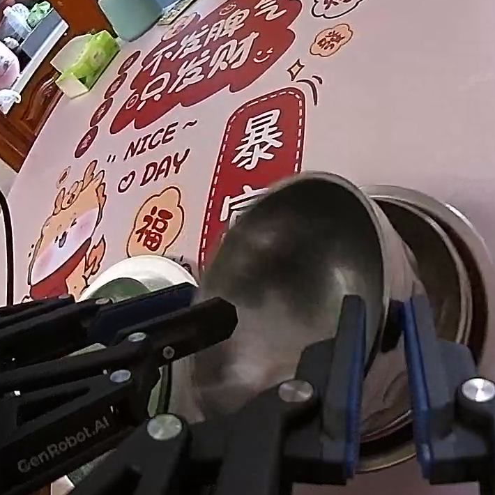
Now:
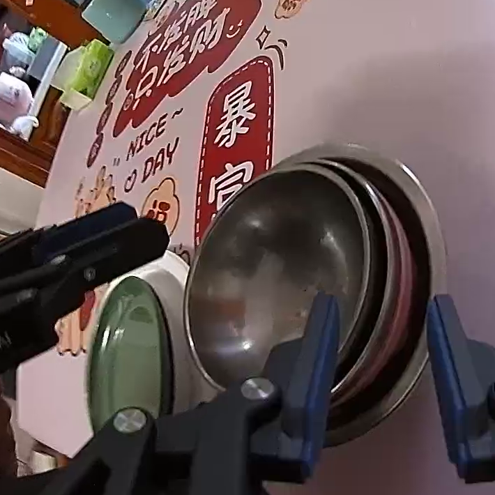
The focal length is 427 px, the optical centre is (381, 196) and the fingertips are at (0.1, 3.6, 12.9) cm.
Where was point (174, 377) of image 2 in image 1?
[170, 395]
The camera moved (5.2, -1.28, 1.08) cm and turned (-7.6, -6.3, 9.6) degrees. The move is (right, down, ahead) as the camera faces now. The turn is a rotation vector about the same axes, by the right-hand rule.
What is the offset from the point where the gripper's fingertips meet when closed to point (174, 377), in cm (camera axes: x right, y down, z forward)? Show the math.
Match in image 1: (170, 395)
Lens distortion: too large to triangulate
Depth by eye ≈ 24.6 cm
Right of the camera ≈ -14.1 cm
Down from the camera ≈ 12.2 cm
From the fingertips = (right, down, depth) − fingertips = (-14.1, 12.2, 24.6) − (0.1, 3.6, 12.9) = (-14.2, 8.6, 11.7) cm
Would closing now pinch that exact spot? no
